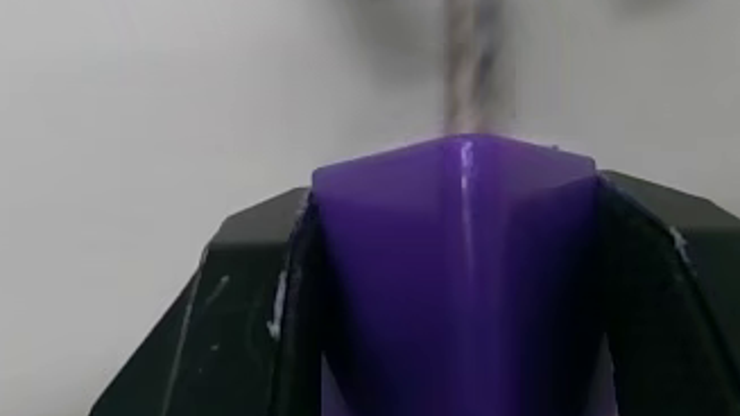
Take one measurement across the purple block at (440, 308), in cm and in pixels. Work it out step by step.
Actual size ≈ 2.3 cm
Opposite edges: (349, 312), (584, 303)
Size in pixels = √((584 − 349)² + (312 − 303)²) = 235 px
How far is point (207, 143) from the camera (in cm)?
10.7
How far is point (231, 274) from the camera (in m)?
0.072
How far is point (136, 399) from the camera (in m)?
0.064
